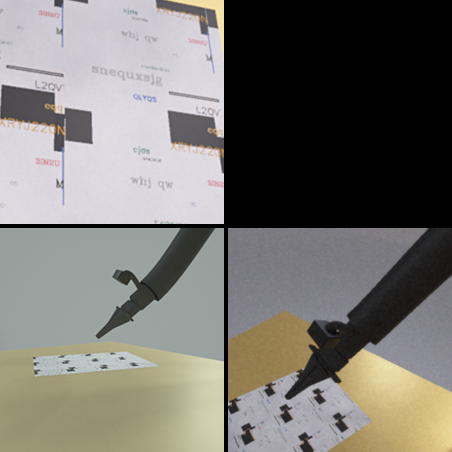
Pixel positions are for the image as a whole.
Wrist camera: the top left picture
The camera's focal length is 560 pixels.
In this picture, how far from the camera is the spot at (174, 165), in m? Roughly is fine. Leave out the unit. 0.26
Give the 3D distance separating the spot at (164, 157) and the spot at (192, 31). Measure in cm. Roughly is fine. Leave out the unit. 8
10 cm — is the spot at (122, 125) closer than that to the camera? no
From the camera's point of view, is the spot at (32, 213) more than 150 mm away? yes
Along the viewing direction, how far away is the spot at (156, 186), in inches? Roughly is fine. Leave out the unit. 10
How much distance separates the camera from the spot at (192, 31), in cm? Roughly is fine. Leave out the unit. 30
